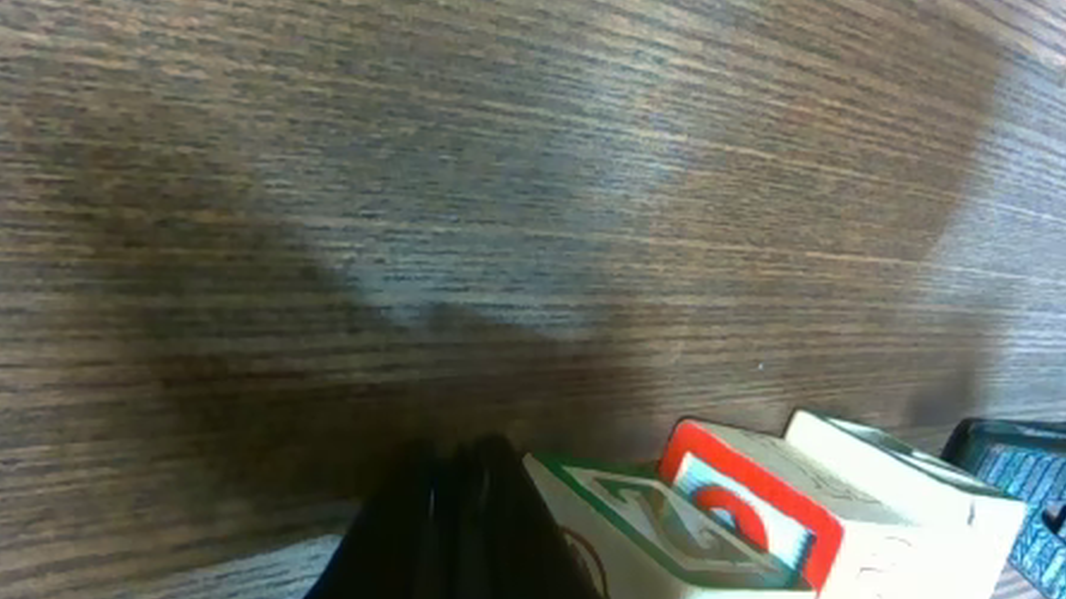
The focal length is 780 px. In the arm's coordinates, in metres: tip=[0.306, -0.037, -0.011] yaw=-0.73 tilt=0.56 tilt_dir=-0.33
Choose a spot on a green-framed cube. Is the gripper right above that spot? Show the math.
Green-framed cube: at (652, 540)
Going straight down, the gripper lands at: (433, 455)
Error right in the image: about 0.020 m
Error up in the image: about -0.006 m
Image right, in the arm's axes = (cos(yaw), sin(yaw)) = (cos(-0.73), sin(-0.73)) = (0.745, -0.667)
Image up, in the arm's axes = (-sin(yaw), cos(yaw)) = (0.667, 0.745)
Move = error right * image right + error up * image up = 0.020 * (0.745, -0.667) + (-0.006) * (0.667, 0.745) = (0.011, -0.018) m
New position = tip + move = (0.306, -0.037) + (0.011, -0.018) = (0.317, -0.055) m
Distance to move = sqrt(0.011^2 + (-0.018)^2) = 0.021 m
Lined up (within 0.02 m)? 0.021 >= 0.02, so no
